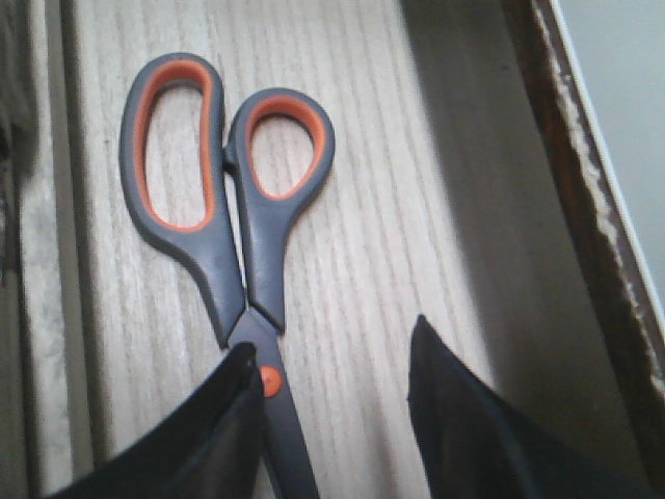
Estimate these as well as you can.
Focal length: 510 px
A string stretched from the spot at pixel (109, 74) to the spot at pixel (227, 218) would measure 70 mm.
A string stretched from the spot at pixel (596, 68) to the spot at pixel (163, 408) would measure 165 mm.
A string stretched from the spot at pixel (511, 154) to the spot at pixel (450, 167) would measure 37 mm.
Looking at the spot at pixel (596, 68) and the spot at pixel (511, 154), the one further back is the spot at pixel (511, 154).
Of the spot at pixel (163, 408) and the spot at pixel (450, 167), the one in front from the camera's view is the spot at pixel (163, 408).
